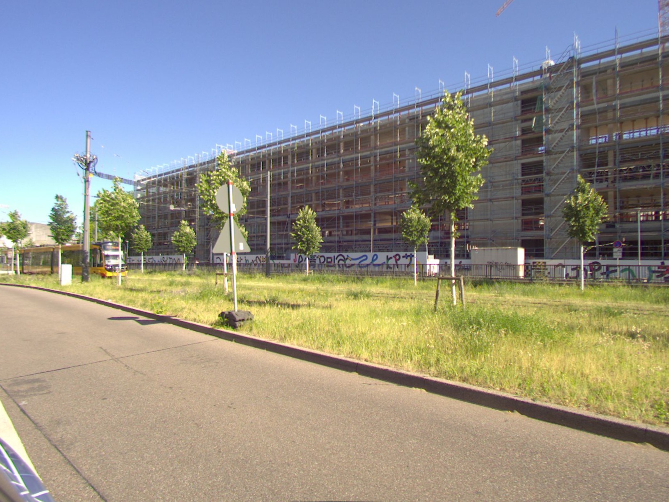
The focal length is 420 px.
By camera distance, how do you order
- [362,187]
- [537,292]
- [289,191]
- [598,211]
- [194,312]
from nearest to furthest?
1. [194,312]
2. [537,292]
3. [598,211]
4. [362,187]
5. [289,191]

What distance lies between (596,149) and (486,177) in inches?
1409

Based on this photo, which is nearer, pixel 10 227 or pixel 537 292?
pixel 537 292

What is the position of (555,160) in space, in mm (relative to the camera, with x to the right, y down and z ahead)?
(22005, -8801, 41298)

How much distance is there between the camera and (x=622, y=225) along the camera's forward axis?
37.5 meters

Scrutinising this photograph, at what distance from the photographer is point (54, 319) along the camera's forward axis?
419 inches

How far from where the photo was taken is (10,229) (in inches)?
1408

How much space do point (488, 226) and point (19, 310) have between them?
139ft

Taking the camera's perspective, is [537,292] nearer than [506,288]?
Yes

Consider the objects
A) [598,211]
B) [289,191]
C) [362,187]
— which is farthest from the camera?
[289,191]

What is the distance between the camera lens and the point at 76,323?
9814mm

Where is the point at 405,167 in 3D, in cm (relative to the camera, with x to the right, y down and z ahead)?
(896, -1014, 5243)

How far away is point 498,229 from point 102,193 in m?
37.3

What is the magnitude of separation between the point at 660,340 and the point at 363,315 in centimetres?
593

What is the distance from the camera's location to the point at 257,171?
259ft

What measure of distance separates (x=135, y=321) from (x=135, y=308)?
2026 mm

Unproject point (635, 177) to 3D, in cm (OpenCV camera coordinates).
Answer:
(3173, -753, 4364)

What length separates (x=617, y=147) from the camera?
3777 centimetres

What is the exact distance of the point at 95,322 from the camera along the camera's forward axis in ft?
32.3

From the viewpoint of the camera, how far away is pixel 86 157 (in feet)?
87.8

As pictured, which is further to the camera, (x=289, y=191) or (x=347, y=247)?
(x=289, y=191)

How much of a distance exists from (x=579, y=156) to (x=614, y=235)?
321 inches

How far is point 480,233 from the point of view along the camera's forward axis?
46.0 meters
